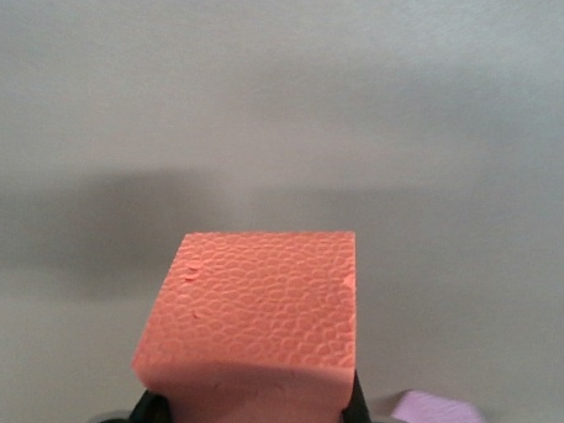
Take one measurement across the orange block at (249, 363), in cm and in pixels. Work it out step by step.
Real size ≈ 5.9 cm
Edges: (132, 363), (354, 363)
Size in the image = 354 − 132 = 222 px
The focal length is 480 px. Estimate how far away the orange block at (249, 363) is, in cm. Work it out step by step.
Depth = focal length × real size ÷ size in the image = 480 × 5.9 ÷ 222 = 12.8 cm
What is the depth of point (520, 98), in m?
0.282
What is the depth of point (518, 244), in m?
0.325
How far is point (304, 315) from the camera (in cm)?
13.9
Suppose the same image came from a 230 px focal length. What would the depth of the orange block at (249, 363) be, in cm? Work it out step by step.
Depth = focal length × real size ÷ size in the image = 230 × 5.9 ÷ 222 = 6.1 cm
